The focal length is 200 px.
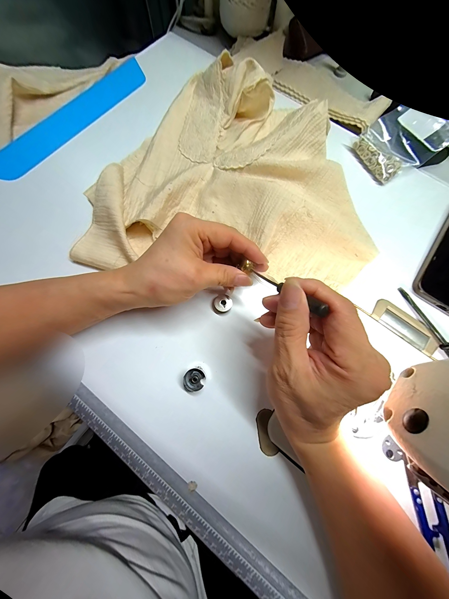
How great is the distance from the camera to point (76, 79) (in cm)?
37.8

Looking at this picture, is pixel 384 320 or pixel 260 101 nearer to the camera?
pixel 384 320

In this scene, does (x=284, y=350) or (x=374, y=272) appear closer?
(x=284, y=350)

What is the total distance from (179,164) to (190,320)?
21.1 centimetres

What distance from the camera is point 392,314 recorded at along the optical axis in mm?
237

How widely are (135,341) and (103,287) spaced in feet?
0.243

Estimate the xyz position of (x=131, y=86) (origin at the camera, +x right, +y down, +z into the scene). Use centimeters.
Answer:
(-14.8, -33.8, 32.0)

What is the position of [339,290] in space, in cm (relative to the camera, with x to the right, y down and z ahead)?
(13.8, -1.0, 24.0)

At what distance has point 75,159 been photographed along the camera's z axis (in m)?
0.332

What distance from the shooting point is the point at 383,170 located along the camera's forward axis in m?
0.276

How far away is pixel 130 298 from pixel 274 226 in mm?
173

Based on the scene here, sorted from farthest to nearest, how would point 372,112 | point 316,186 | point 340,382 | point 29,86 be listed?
point 29,86
point 372,112
point 316,186
point 340,382

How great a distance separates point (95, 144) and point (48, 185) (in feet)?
0.345

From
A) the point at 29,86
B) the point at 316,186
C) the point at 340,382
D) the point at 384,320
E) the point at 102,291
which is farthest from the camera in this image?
the point at 29,86

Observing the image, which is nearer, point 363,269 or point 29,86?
point 363,269

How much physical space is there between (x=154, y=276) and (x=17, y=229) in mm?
399

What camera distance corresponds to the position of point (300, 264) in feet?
0.827

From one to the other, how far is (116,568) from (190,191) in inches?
16.85

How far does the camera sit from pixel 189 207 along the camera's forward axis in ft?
0.864

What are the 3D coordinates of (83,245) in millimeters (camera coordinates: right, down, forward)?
(-170, -66, 242)

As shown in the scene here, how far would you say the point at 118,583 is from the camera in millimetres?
204

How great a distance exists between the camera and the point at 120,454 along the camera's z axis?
0.211 meters

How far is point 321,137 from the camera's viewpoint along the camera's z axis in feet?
0.877
